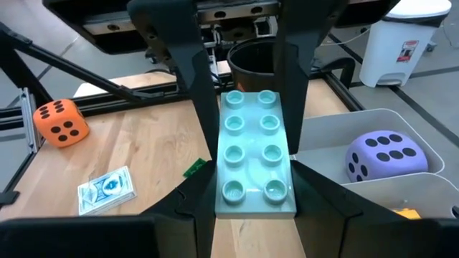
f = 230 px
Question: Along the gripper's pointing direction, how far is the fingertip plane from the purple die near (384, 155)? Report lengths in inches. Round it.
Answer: Roughly 8 inches.

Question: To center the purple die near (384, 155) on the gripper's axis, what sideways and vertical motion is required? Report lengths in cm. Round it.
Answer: The sideways and vertical offset from the gripper's axis to the purple die near (384, 155) is 21 centimeters right and 9 centimeters down.

